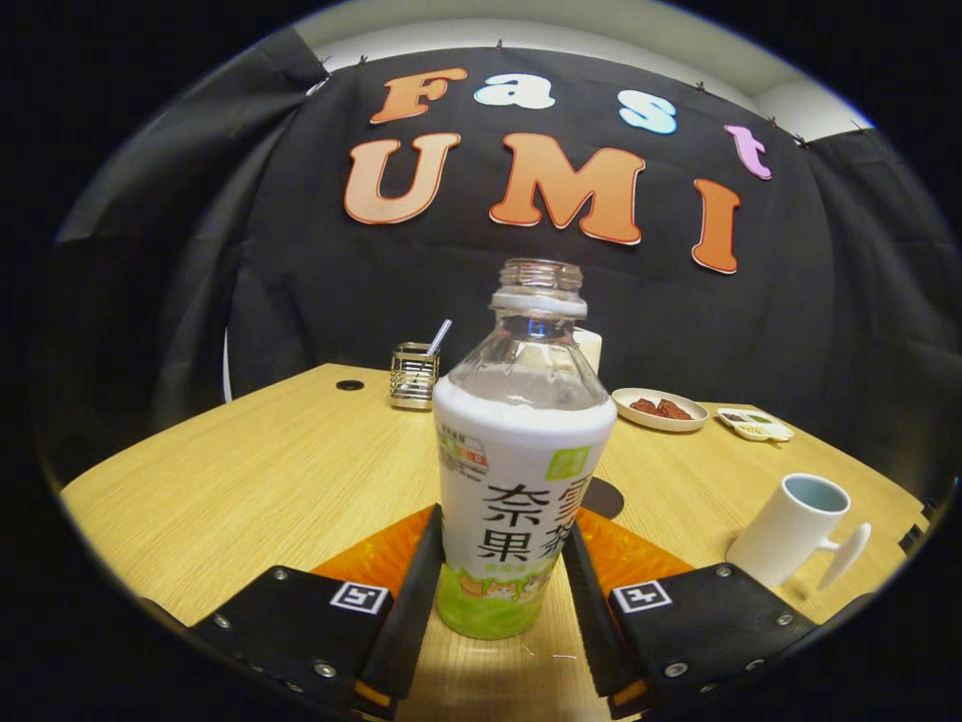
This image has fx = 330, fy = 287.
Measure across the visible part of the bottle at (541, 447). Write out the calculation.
Actual size: about 4.9 cm
Opposite edges: (439, 450), (603, 446)
Size in the image = sqrt((603 - 439)^2 + (450 - 446)^2) = 164 px
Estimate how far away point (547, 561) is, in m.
0.111
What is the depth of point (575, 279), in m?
0.099
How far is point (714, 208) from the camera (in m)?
0.646
